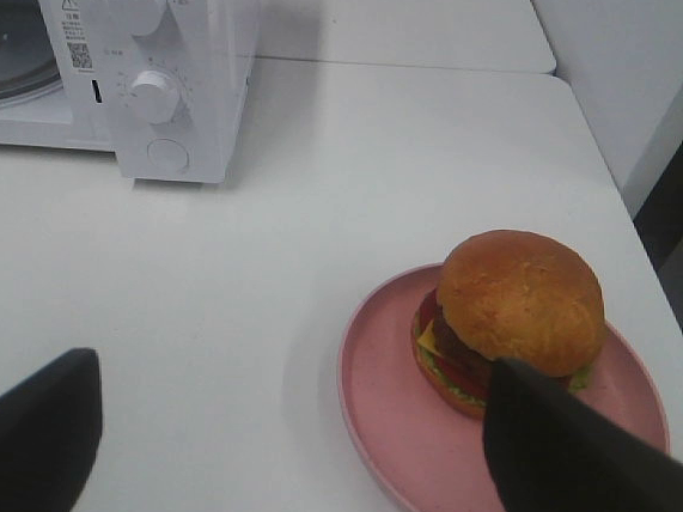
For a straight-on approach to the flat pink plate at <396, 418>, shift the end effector 2.6 inches to the right and 6.8 inches down.
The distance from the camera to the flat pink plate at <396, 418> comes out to 15.2 inches.
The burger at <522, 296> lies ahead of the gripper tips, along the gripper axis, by 8.0 inches.
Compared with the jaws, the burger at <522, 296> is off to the right.
